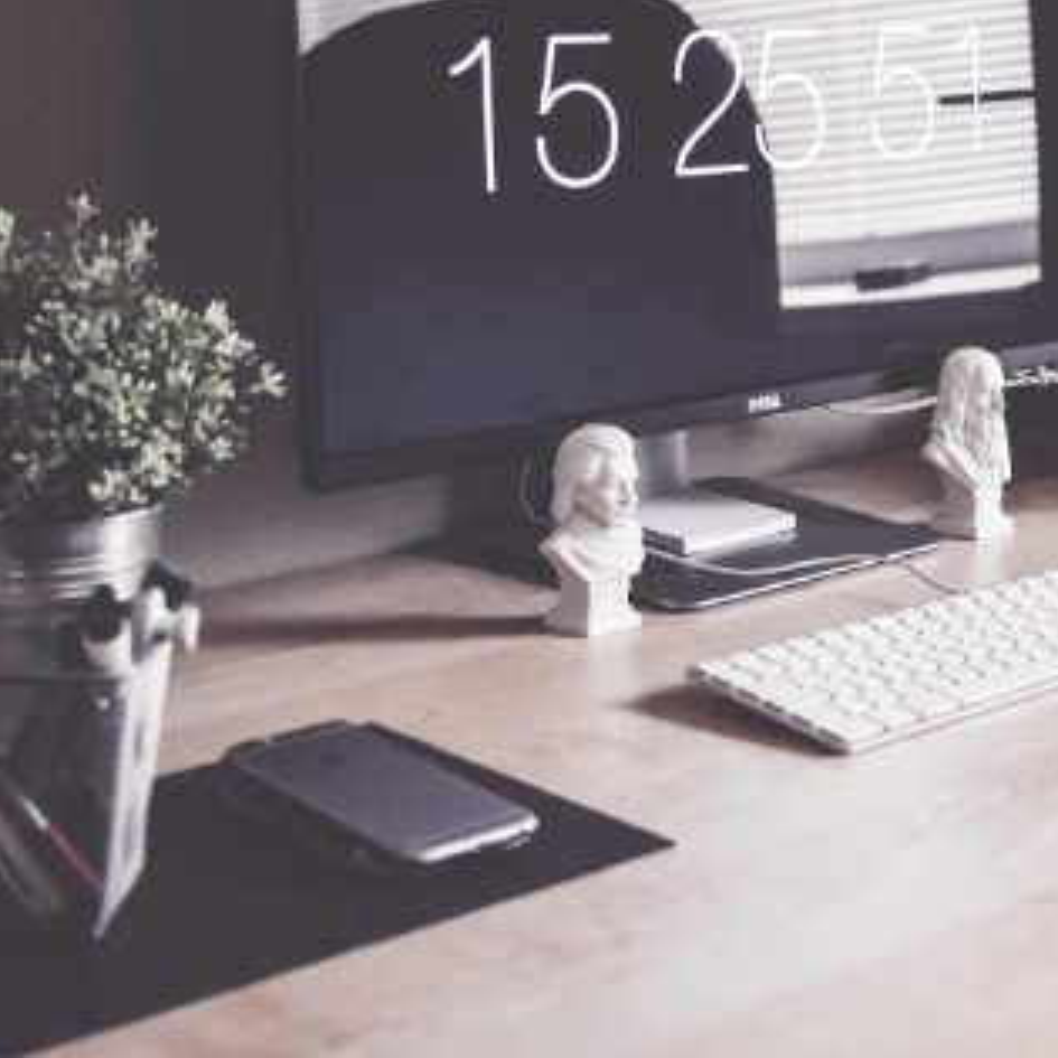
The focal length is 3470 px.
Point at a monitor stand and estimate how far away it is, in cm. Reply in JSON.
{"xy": [723, 535], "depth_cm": 193.8}
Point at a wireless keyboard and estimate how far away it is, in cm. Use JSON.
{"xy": [1019, 636], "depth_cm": 177.8}
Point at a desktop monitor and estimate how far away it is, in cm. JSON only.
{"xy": [663, 102], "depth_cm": 189.3}
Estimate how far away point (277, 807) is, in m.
1.55
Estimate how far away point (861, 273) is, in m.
2.01
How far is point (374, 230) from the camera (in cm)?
176.0
